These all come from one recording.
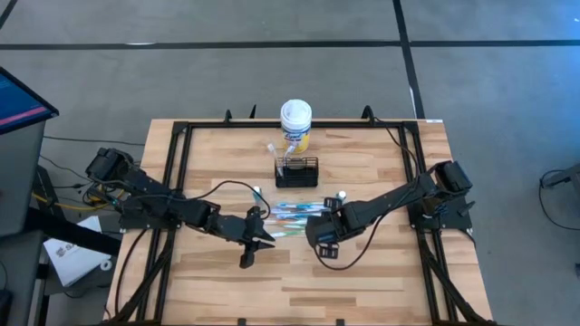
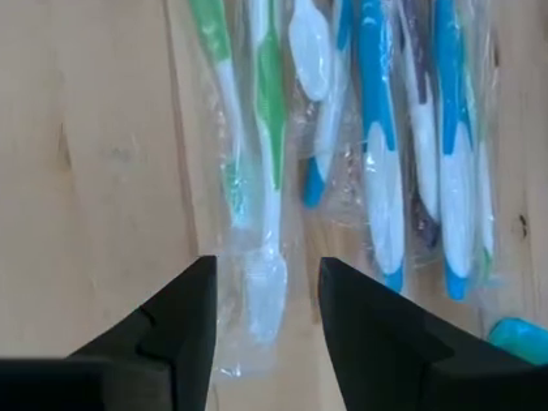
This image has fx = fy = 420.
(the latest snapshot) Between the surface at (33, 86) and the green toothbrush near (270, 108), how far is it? about 0.087 m
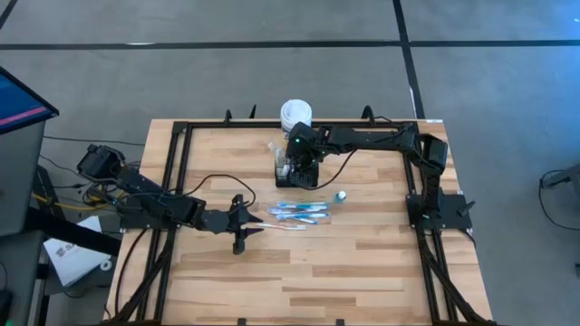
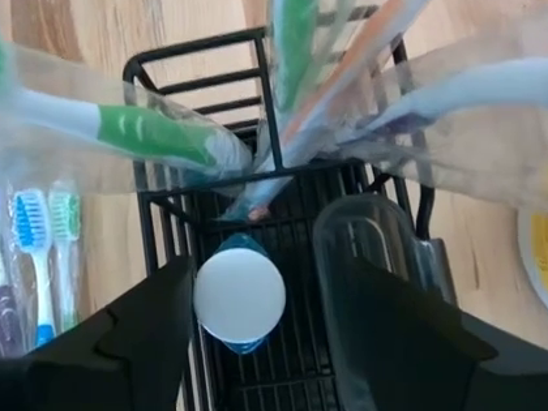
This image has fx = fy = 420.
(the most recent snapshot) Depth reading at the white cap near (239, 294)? about 0.092 m
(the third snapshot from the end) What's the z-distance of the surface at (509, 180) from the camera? about 0.197 m
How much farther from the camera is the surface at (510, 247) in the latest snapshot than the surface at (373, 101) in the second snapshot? 0.042 m
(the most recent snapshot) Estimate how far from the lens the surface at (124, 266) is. about 0.205 m
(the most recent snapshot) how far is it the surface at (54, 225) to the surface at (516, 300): about 0.213 m
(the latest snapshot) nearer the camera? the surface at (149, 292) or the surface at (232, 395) the surface at (149, 292)
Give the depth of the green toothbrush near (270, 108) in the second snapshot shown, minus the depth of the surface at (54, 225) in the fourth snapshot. -0.029 m
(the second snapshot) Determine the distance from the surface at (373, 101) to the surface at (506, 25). about 0.078 m
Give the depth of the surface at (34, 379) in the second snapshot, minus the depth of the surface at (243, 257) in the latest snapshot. -0.060 m
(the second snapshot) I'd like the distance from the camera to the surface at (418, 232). about 0.181 m
